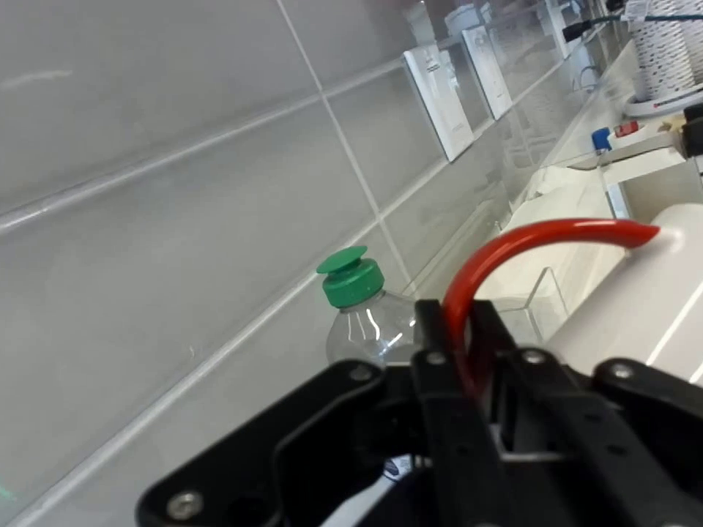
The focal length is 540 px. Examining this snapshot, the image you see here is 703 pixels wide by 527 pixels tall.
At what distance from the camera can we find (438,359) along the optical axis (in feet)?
0.415

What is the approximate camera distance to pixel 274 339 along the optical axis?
0.334 metres

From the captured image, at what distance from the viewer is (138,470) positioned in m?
0.259

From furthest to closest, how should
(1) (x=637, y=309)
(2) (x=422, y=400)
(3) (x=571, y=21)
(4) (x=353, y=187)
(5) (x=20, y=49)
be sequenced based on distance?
(3) (x=571, y=21), (4) (x=353, y=187), (5) (x=20, y=49), (1) (x=637, y=309), (2) (x=422, y=400)

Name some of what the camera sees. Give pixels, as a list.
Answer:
- handle (532, 236)

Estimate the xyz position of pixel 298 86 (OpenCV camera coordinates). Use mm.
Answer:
(-38, -127, 385)

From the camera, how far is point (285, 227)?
35.5 centimetres

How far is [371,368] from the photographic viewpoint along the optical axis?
0.121m

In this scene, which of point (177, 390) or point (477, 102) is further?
point (477, 102)

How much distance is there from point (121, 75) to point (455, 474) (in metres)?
0.276

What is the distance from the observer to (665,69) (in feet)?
3.462

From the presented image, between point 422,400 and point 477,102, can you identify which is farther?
point 477,102

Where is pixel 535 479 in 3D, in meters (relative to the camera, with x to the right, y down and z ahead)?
(0.031, 0.037, 0.090)

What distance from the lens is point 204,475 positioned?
0.294 feet

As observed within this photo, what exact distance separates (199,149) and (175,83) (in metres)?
0.038

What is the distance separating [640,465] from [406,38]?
500 mm

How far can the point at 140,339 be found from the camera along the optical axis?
272 millimetres

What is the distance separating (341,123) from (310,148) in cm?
4.6
